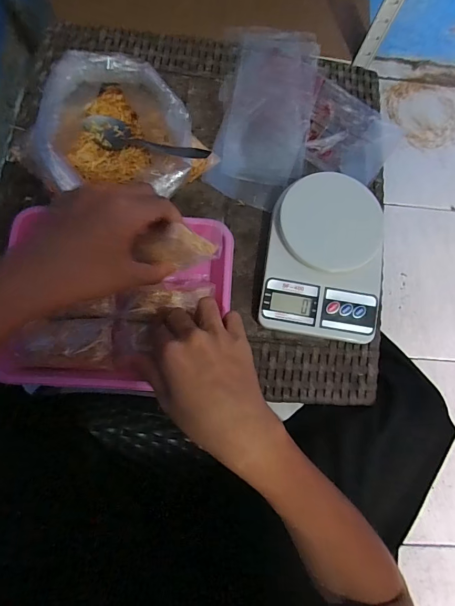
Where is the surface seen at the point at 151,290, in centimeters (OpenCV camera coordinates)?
(-7.7, -1.3, 35.9)

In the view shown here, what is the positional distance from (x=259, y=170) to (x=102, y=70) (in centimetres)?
19.1

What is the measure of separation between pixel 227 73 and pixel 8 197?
30.7 centimetres

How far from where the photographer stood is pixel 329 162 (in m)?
0.44

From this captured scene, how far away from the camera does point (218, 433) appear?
250 mm

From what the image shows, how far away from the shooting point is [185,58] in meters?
0.46

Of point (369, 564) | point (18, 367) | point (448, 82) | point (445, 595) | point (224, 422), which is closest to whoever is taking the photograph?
point (224, 422)

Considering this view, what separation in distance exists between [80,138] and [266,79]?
233mm

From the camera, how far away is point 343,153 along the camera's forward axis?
0.44 metres

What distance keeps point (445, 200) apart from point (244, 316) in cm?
82.4

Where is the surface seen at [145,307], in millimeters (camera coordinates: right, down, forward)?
(-81, 5, 357)

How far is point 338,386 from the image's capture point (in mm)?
387

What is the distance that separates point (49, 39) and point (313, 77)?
0.33m

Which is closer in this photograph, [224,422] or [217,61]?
[224,422]

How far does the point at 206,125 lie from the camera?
435 mm

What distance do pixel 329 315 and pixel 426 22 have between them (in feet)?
3.16

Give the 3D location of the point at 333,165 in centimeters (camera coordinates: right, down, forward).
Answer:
(13.0, -16.8, 43.9)

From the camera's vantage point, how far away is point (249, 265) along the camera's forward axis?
0.41m

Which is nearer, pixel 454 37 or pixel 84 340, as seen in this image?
pixel 84 340

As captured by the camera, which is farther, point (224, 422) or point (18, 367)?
point (18, 367)

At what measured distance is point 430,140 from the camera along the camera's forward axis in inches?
38.21

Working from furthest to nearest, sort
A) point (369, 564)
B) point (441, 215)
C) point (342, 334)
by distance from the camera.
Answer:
1. point (441, 215)
2. point (342, 334)
3. point (369, 564)

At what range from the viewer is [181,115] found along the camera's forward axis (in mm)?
364
